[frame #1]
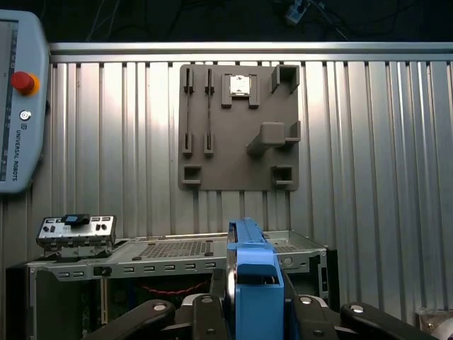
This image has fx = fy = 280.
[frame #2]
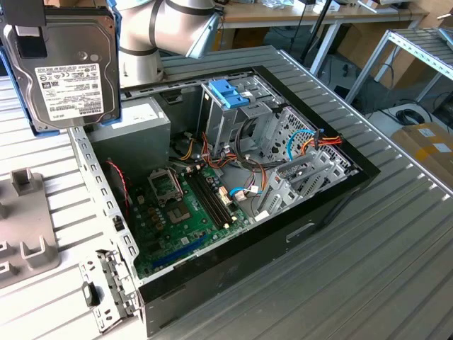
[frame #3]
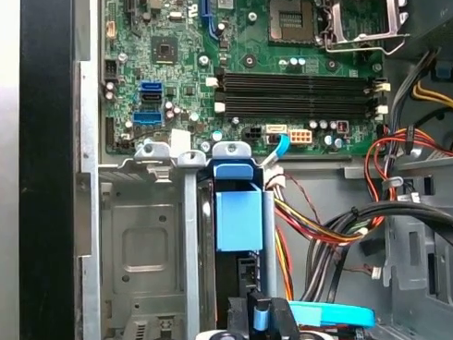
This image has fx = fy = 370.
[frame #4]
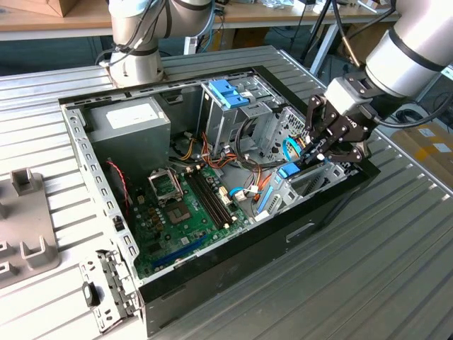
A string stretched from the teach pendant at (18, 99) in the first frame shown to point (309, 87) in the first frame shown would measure 48.4 cm.
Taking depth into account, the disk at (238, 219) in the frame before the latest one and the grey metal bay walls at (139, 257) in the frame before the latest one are 17.4 cm apart.
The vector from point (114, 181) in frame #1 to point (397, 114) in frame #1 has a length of 51.9 cm.
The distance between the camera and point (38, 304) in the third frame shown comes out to 13.4 cm.
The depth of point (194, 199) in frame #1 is 47.8 cm.
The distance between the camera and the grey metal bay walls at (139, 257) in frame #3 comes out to 31.2 cm.
